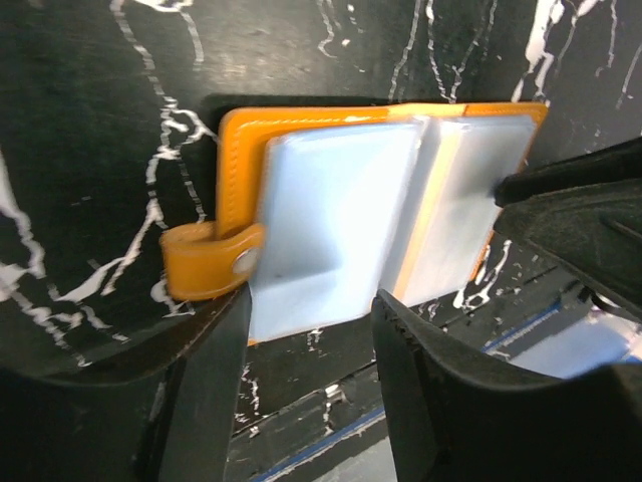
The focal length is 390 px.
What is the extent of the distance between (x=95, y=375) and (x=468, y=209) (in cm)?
16.4

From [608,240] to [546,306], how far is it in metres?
0.251

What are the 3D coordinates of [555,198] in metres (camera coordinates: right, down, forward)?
(0.089, -0.017, 0.144)

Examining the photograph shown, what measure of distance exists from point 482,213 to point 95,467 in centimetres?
18.2

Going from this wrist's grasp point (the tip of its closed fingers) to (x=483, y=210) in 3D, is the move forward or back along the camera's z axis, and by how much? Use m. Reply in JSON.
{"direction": "forward", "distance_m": 0.039}

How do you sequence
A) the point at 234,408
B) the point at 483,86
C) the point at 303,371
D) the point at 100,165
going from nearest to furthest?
1. the point at 100,165
2. the point at 234,408
3. the point at 483,86
4. the point at 303,371

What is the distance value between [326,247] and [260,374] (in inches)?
3.36

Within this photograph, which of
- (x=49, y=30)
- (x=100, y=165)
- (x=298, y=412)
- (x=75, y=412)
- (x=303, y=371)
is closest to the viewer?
(x=75, y=412)

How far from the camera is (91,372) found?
6.8 cm

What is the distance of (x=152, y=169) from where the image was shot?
11.2 cm

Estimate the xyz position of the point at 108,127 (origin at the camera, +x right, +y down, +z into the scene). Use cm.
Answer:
(-5.3, -3.0, 10.0)

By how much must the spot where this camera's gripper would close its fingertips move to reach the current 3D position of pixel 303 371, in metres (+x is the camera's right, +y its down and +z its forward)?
(-0.004, 0.050, 0.064)

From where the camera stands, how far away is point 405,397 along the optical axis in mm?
97

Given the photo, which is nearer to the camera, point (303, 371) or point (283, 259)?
point (283, 259)

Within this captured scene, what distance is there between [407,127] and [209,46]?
69 millimetres

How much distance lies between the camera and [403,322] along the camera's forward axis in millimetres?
104

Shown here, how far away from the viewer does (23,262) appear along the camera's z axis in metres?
0.109

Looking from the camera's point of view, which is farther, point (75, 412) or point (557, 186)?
point (557, 186)

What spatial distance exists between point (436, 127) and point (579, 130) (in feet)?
0.409

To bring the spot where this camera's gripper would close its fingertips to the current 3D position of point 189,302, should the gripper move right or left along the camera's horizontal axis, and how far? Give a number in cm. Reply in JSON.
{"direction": "left", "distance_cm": 4.4}

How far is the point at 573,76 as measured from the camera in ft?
0.609

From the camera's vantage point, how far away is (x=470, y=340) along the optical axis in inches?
12.45

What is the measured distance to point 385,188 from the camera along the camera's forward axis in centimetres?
14.3

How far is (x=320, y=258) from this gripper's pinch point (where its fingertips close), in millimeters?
14

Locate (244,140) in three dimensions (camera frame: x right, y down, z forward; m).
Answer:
(-0.019, -0.029, 0.110)

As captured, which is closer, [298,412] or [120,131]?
[120,131]

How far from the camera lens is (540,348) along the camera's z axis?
1.398 ft
